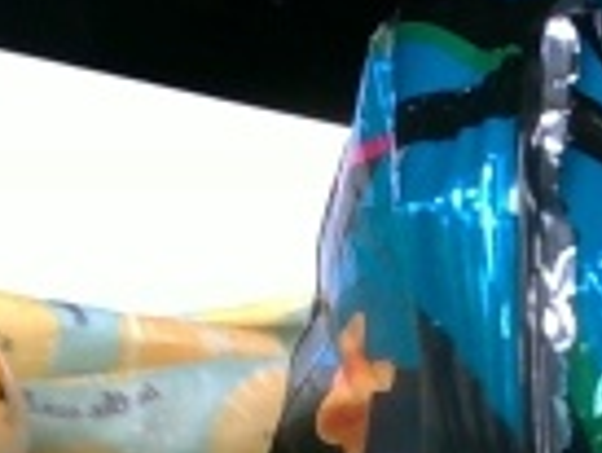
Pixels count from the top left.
Question: what is distance of the crinkled blue foil chip bag at (x=577, y=301) to the camera
Round it.
Answer: approximately 8 cm

Question: Could you estimate how far the surface at (x=41, y=446) is from the camera? Round it.
Answer: approximately 20 cm

Question: Estimate depth: the surface at (x=230, y=288). Round it.
Answer: approximately 39 cm

Question: How much larger is the depth of the surface at (x=15, y=116) than that of the surface at (x=63, y=371)? Round it.
Answer: approximately 26 cm

